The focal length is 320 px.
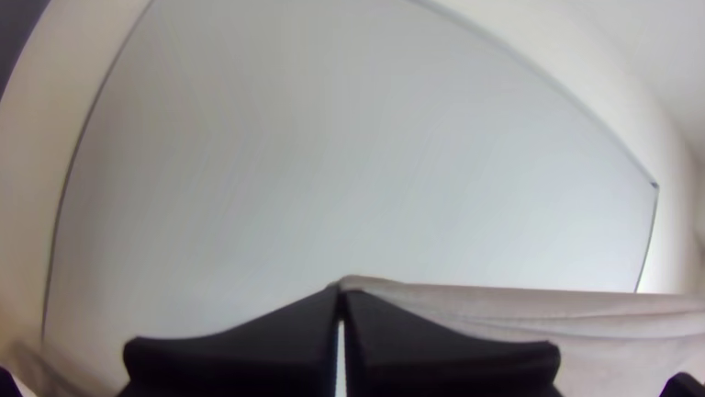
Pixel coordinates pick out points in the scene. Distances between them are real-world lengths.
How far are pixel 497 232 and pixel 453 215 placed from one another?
0.133m

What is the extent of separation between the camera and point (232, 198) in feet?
1.974

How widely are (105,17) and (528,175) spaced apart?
1142 mm

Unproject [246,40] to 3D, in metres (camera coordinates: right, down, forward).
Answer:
(-0.229, -0.350, 0.610)

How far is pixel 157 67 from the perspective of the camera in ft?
1.857

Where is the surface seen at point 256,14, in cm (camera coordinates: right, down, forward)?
(-21.5, -42.6, 61.7)

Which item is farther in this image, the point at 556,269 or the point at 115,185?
the point at 556,269

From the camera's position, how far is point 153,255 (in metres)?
0.567

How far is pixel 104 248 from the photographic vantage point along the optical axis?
54.6cm

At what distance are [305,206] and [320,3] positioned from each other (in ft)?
1.590

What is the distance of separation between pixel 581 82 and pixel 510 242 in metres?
0.581

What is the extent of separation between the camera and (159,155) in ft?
1.865

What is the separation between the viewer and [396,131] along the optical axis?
68.1 cm

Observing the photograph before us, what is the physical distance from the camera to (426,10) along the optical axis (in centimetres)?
70.9

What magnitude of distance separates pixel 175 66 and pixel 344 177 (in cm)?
45.2

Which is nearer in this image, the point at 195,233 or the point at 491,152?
the point at 195,233

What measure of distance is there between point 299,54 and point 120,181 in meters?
0.482

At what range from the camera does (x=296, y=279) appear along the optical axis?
2.064 ft

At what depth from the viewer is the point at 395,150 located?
0.680m

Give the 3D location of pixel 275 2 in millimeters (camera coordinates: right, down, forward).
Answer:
(-174, -464, 628)

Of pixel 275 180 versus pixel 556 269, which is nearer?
pixel 275 180
